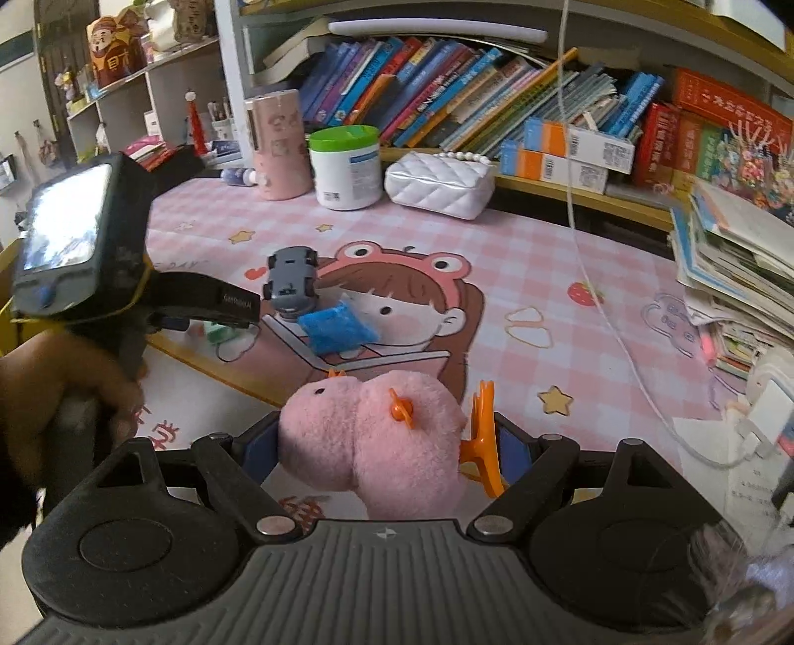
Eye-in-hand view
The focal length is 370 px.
1. What is the maximum extent of the car, in cm?
about 6.4 centimetres
2. Teleop here, how wide is the beanbag so I can set the jaws, in cm?
about 4.6 centimetres
3. The beanbag or the pink plush toy, farther from camera?
the beanbag
4. Along the viewing direction, how far away is the car, in cm?
about 29.4 centimetres
